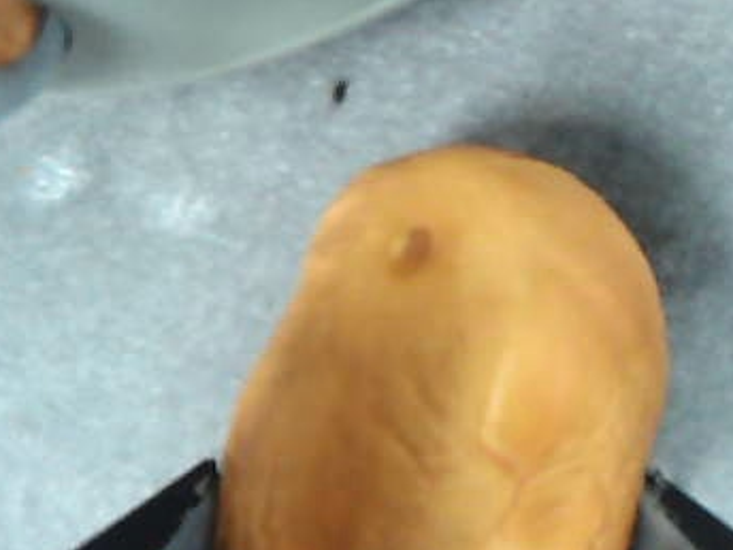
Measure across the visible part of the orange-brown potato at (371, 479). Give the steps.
True size ≈ 4.9 cm
Endpoints: (227, 446), (631, 541)
Apparent size = √((631 − 227)² + (541 − 446)²) = 415 px
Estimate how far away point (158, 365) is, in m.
0.172
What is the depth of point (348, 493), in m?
0.103
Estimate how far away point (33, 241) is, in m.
0.176
